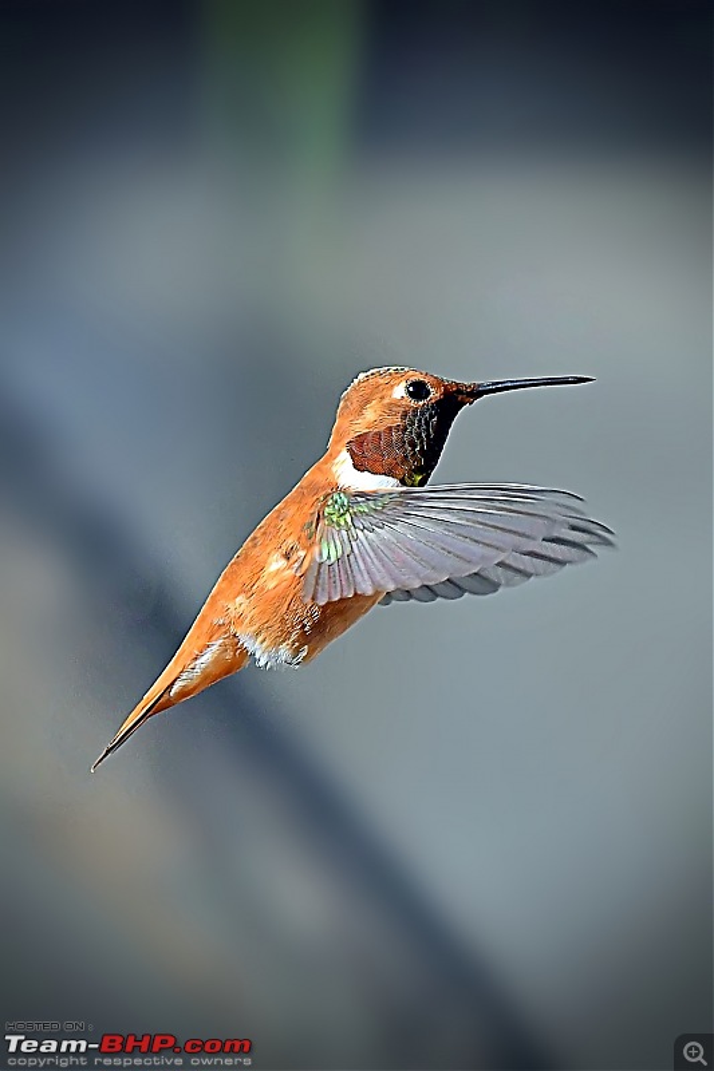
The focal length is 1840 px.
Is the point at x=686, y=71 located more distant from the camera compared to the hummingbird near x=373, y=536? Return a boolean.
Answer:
True
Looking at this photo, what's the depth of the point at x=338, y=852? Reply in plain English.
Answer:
Depth: 0.275 metres.
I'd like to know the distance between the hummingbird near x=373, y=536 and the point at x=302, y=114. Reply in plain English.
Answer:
Roughly 0.087 metres.
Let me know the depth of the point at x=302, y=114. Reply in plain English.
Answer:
The camera is 0.280 metres from the point at x=302, y=114.
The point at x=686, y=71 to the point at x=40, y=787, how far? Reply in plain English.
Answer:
It's about 0.144 metres.
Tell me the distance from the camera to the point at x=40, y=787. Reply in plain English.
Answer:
Depth: 0.269 metres.
